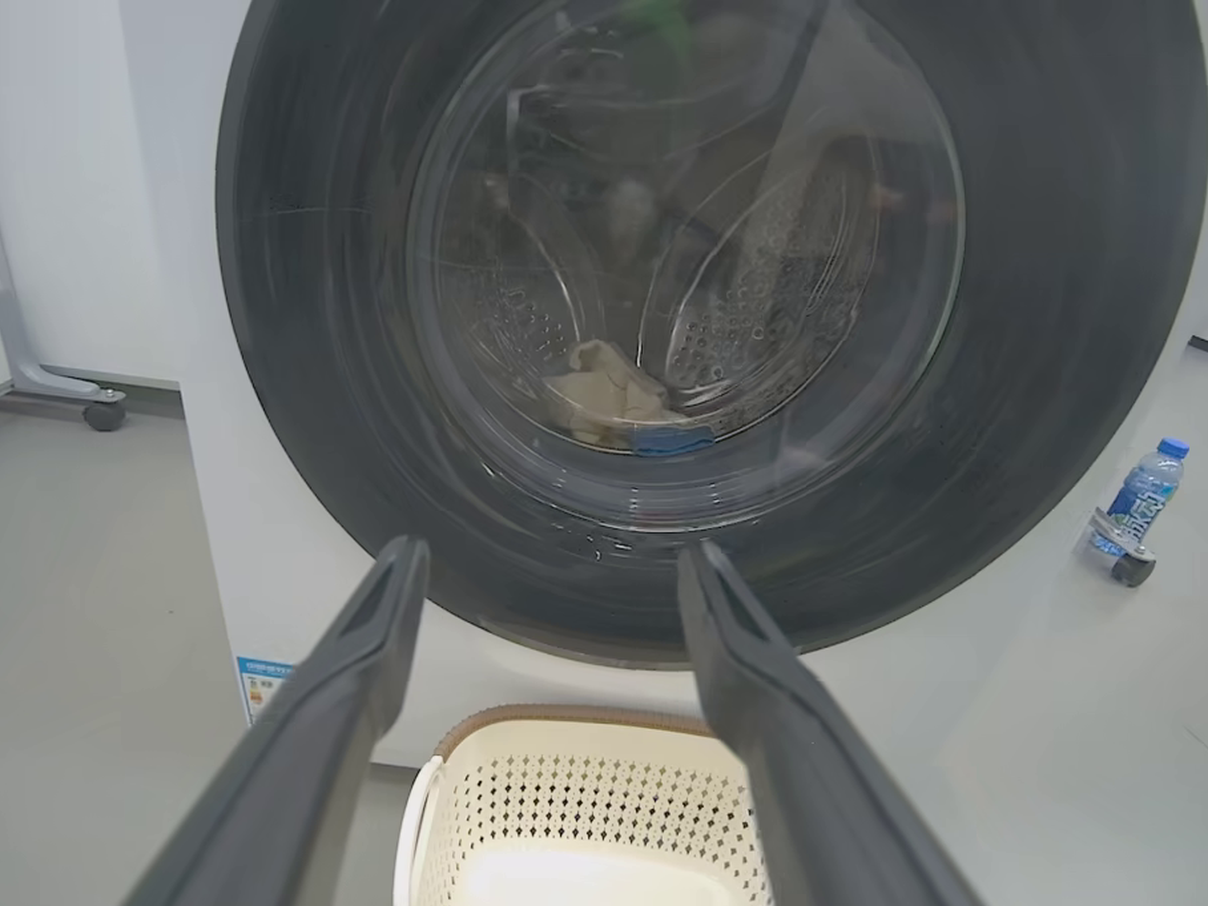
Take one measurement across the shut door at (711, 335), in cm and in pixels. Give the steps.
True size ≈ 47.0 cm
Opposite edges: (234, 335), (1167, 335)
Apparent size = 1167 − 234 = 933 px
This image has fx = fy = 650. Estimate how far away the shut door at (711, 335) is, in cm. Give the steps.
Depth = focal length × true size / apparent size = 650 × 47.0 / 933 = 32.7 cm
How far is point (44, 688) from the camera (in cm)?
64.2
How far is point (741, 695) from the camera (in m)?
0.080
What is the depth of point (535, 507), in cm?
42.2
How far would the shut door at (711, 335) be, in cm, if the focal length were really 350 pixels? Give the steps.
Depth = focal length × true size / apparent size = 350 × 47.0 / 933 = 17.6 cm
